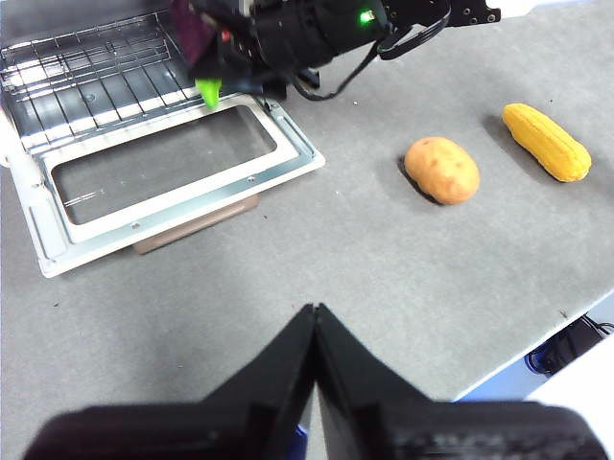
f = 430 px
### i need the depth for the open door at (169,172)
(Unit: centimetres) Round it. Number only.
51

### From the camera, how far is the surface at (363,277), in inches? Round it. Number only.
18

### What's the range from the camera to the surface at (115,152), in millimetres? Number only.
518

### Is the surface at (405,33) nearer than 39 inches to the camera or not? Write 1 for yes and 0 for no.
1

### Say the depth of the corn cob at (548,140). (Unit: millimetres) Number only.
539

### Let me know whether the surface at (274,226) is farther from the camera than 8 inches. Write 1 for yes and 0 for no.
1

